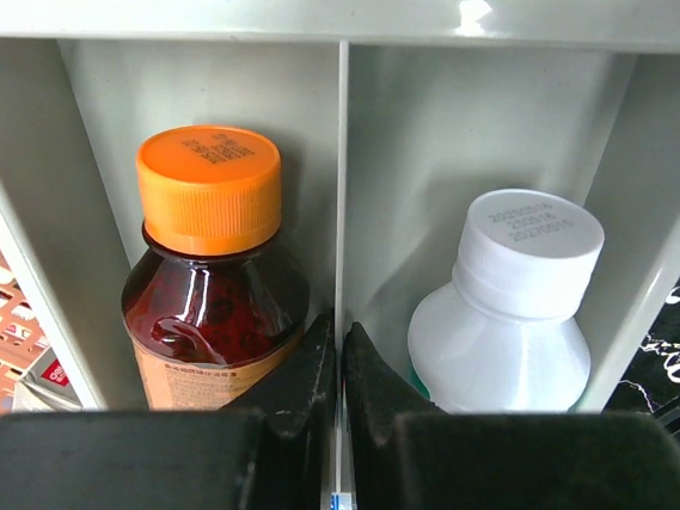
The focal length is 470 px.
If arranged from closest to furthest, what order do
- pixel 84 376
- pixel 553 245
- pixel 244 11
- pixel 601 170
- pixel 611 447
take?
pixel 611 447 → pixel 244 11 → pixel 553 245 → pixel 601 170 → pixel 84 376

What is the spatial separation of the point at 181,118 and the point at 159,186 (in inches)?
1.31

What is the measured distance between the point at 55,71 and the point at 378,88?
0.07 meters

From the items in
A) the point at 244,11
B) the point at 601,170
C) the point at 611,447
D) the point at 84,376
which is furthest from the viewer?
the point at 84,376

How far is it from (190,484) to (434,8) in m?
0.07

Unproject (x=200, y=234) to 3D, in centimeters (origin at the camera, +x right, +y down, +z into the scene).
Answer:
(-2.8, -0.4, 9.6)

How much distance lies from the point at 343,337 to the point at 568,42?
8.4 cm

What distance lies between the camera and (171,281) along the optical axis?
10.5cm

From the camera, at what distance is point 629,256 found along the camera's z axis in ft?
0.36

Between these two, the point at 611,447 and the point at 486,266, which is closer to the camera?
the point at 611,447

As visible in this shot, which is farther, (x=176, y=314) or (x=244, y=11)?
(x=176, y=314)

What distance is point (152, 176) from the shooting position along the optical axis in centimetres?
9.1

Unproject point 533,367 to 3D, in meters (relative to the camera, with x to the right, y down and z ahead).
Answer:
(0.045, 0.026, 0.107)

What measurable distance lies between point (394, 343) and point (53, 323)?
103mm

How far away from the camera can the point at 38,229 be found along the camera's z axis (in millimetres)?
112

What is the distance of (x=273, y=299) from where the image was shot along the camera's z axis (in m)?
0.11

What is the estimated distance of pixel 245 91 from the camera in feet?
0.36

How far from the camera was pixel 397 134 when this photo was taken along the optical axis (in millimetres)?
118

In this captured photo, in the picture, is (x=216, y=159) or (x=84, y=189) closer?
(x=216, y=159)

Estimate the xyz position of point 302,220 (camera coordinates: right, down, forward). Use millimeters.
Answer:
(-10, -10, 131)

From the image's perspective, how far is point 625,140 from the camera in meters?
0.11

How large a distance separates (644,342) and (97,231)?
0.34 meters

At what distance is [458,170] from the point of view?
12.4cm
